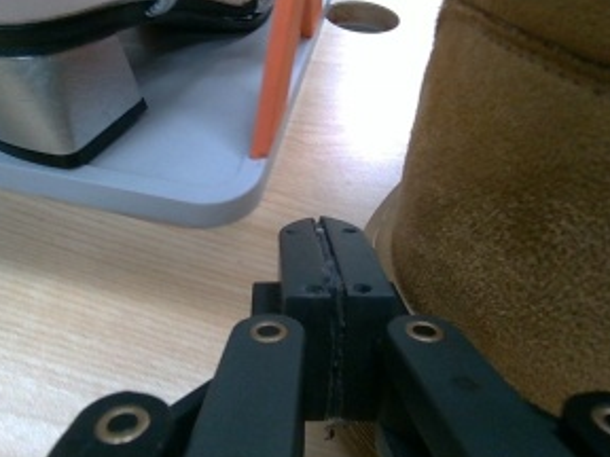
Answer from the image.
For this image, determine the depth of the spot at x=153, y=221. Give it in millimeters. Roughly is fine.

Approximately 169mm

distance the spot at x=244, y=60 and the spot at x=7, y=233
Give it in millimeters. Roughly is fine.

Approximately 141mm

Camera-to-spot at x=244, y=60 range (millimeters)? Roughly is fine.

Approximately 238mm

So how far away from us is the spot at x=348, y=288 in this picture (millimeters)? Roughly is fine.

Approximately 80mm

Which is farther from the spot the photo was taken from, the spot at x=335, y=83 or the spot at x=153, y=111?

The spot at x=335, y=83

